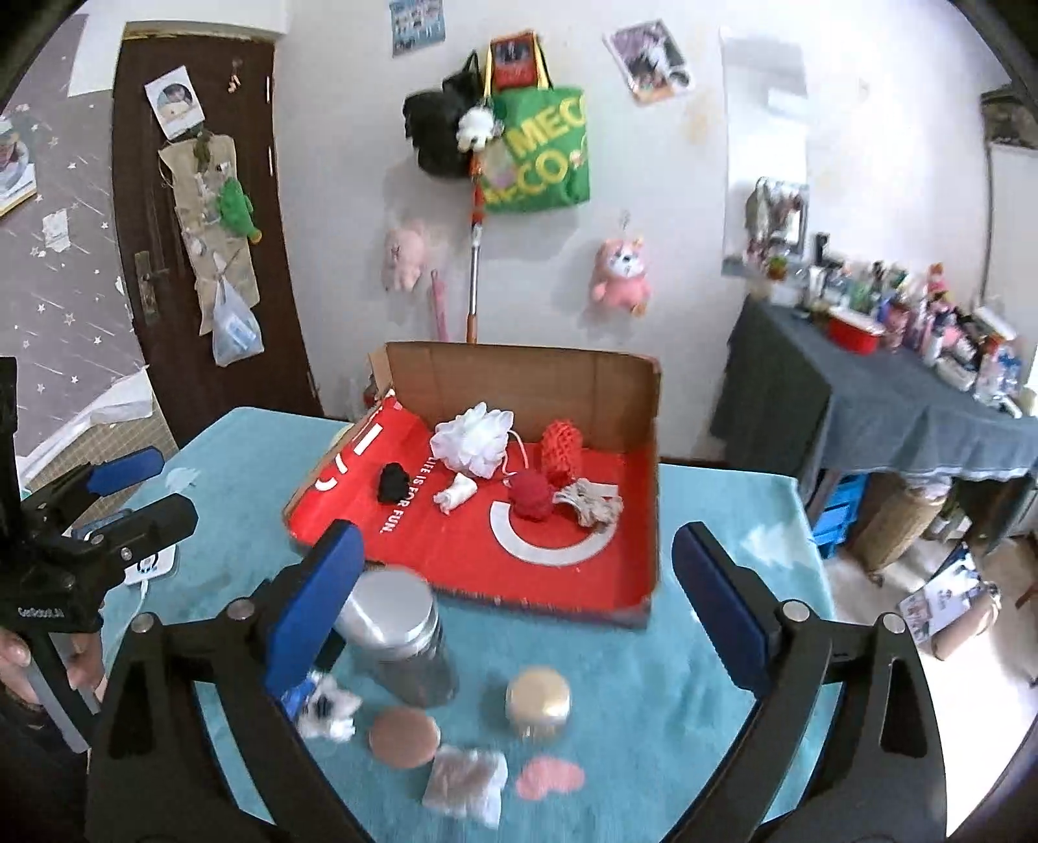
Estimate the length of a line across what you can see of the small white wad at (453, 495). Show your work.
Actual span ≈ 5.0 cm
Edges: (439, 509), (471, 478)
Apparent span = √((471 − 439)² + (509 − 478)²) = 45 px
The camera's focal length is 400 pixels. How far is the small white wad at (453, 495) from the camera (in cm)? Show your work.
Distance = focal length × actual span / apparent span = 400 × 5.0 / 45 = 44.4 cm
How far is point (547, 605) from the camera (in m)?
0.287
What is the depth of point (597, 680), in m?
0.264
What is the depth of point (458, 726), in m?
0.233
